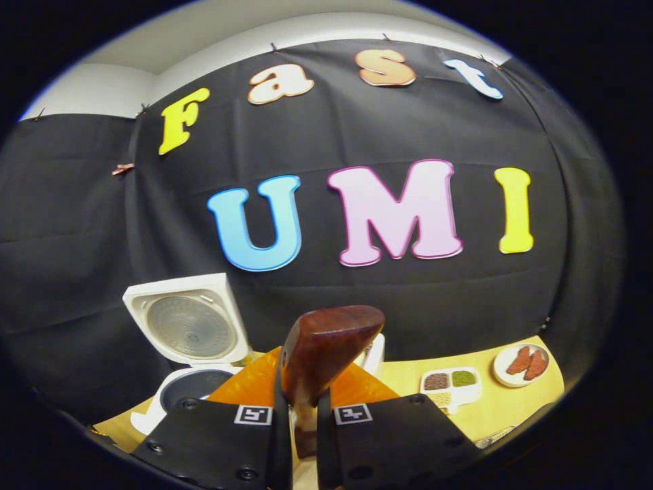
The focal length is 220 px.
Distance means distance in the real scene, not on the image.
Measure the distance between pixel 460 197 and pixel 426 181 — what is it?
12.0 cm

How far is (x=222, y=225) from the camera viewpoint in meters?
0.644

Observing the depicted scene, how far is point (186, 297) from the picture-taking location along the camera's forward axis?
1.124 feet

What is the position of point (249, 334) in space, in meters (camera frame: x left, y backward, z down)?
(0.271, -0.693, 0.368)

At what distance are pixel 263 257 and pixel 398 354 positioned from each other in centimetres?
58.2

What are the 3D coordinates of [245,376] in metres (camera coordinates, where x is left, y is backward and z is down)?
(0.039, -0.088, 0.077)

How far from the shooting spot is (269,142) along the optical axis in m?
0.591

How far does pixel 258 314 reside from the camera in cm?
67.6

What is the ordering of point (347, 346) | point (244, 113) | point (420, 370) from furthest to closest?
point (244, 113) → point (420, 370) → point (347, 346)

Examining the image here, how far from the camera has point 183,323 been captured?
35.7 centimetres

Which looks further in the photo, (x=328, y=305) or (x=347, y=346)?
(x=328, y=305)

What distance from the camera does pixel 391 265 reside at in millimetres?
597

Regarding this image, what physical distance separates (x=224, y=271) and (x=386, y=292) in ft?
1.725

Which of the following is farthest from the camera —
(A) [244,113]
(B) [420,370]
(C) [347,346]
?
(A) [244,113]

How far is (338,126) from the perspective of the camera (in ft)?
1.847

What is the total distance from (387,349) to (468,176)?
0.665 meters

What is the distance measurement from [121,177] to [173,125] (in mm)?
338

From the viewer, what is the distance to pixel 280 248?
2.092ft

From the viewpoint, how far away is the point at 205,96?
567 mm

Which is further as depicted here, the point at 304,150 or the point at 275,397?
the point at 304,150

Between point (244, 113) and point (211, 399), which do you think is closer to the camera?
point (211, 399)

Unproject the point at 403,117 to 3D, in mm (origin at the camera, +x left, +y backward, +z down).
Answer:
(-249, -533, -441)

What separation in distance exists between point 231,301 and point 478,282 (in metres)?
0.687
